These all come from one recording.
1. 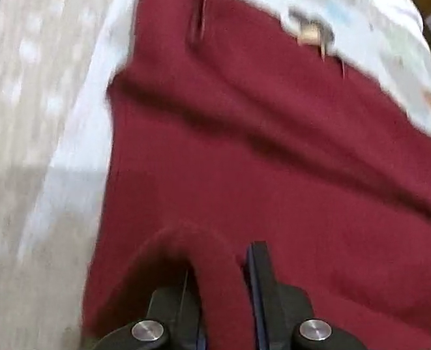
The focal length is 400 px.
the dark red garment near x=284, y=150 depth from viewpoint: 0.296m.
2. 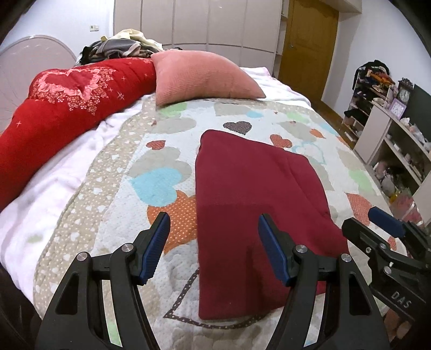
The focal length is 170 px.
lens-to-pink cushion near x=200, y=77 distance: 0.475m.
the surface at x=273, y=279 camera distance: 0.122m.
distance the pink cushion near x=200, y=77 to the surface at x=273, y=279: 0.557m.
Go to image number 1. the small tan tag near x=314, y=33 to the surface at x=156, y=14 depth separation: 0.145m.
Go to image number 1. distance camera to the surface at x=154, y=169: 0.236m.
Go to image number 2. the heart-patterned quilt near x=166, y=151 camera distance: 0.340m.
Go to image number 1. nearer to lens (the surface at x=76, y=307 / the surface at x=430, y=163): The surface at x=76, y=307.
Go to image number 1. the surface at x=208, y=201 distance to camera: 0.244m.
